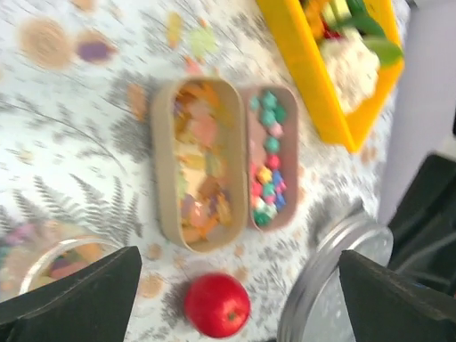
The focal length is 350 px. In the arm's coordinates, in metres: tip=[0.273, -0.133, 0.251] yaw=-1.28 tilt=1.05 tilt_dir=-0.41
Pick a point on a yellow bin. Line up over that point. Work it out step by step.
Yellow bin: pixel (340, 129)
Where the gripper would land: (43, 209)
Gap right in the image ≈ 0.405 m
Gap up in the image ≈ 0.092 m
Image right, in the arm's axes = (cos(yaw), sin(yaw)) = (cos(-1.28), sin(-1.28)) = (0.287, -0.958)
Image up, in the arm's axes = (-sin(yaw), cos(yaw)) = (0.958, 0.287)
Move = gap right × image right + gap up × image up = 0.405 × (0.287, -0.958) + 0.092 × (0.958, 0.287) = (0.204, -0.362) m
New position = tip + move = (0.273, -0.133) + (0.204, -0.362) = (0.477, -0.495) m
Length of the move = √(0.204² + (-0.362)²) = 0.416 m
Lined up before the move (within 0.02 m)? 0.416 ≥ 0.02, so no
